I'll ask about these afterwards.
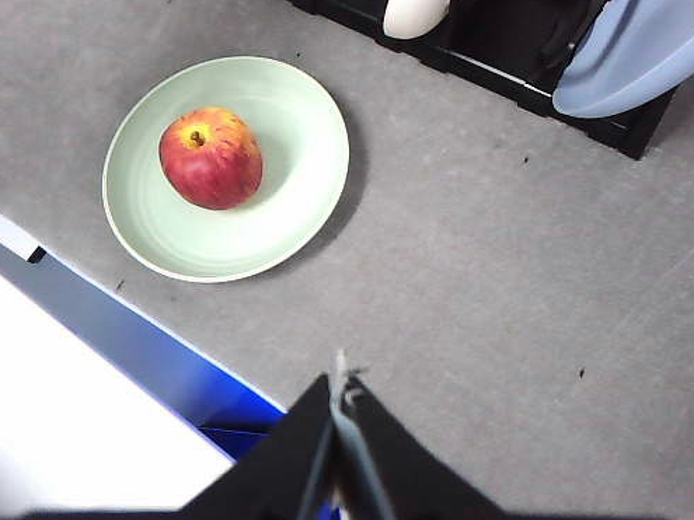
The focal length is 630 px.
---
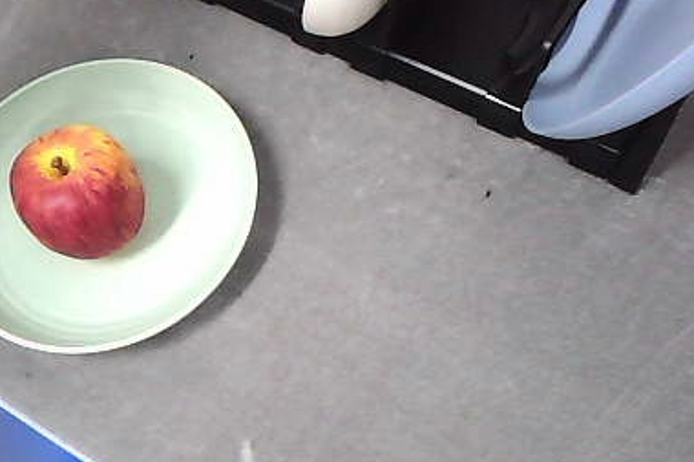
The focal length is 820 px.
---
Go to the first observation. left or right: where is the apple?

Left

